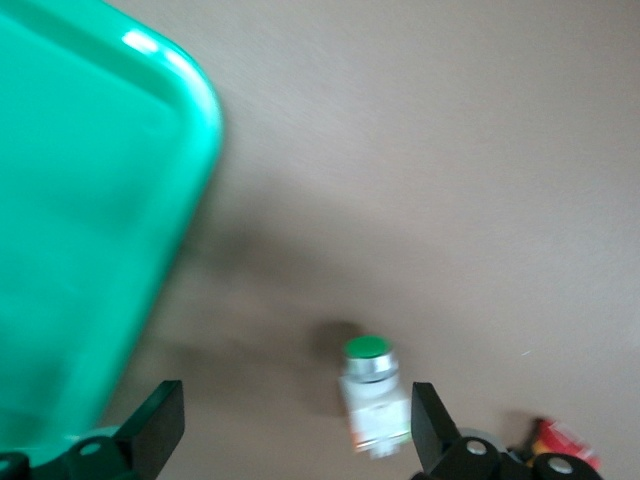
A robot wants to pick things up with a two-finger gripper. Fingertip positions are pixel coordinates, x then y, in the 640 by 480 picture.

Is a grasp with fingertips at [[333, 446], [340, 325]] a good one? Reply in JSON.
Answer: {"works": false, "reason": "slips"}

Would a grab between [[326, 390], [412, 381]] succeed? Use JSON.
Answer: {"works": true}

